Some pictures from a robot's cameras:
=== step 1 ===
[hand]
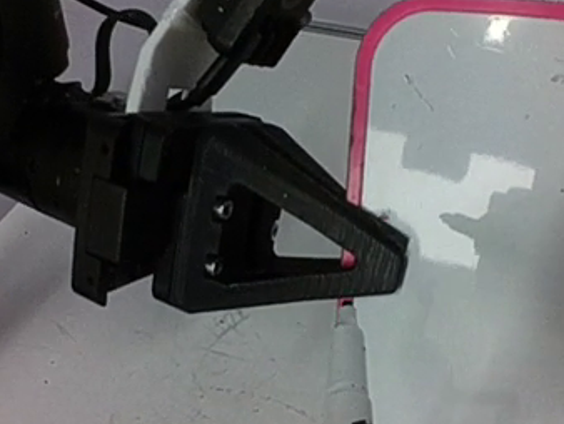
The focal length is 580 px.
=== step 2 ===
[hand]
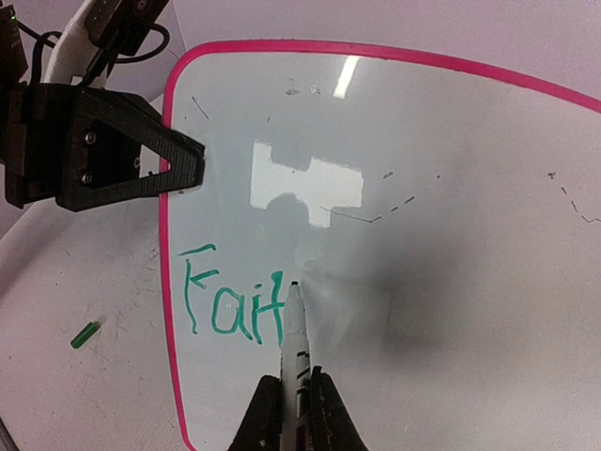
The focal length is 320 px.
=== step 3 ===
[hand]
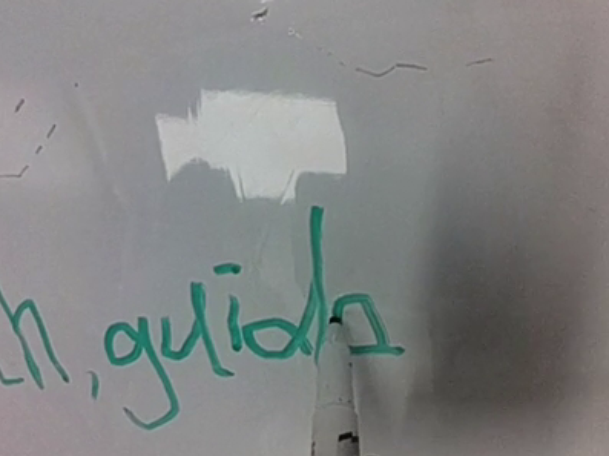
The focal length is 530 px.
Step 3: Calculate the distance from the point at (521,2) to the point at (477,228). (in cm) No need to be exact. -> 6
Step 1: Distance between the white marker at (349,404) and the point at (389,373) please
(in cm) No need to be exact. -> 10
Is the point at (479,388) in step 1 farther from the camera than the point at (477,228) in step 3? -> Yes
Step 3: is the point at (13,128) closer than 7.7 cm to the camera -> No
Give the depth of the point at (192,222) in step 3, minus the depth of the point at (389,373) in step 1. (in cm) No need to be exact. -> -6
